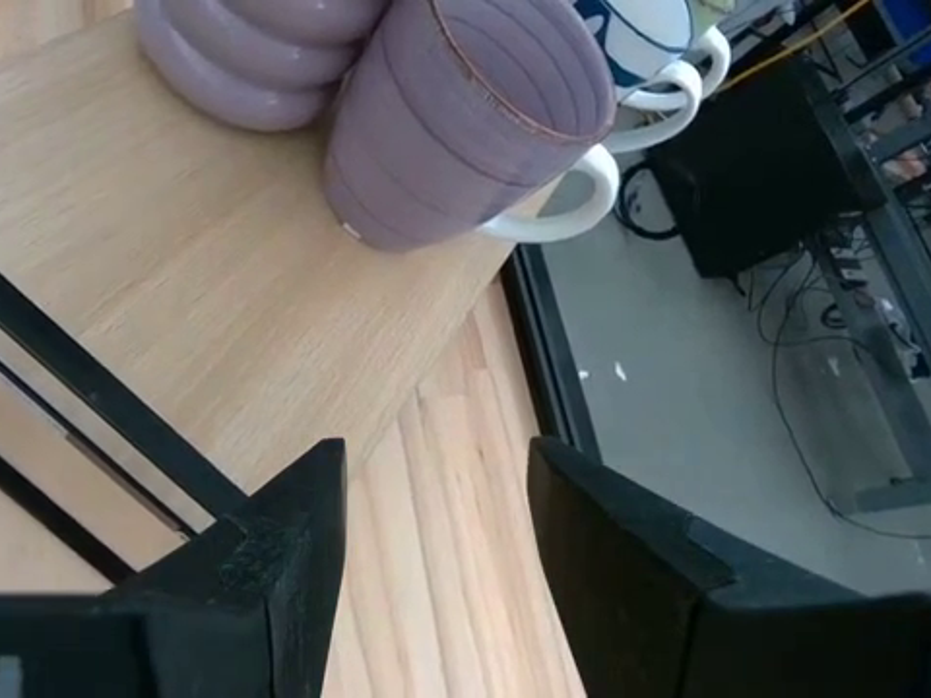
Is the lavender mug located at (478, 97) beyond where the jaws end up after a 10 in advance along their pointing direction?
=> No
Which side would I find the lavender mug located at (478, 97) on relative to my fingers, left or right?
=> The answer is right.
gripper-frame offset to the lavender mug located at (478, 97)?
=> It's 0.7 in right, 2.4 in up and 4.5 in forward.
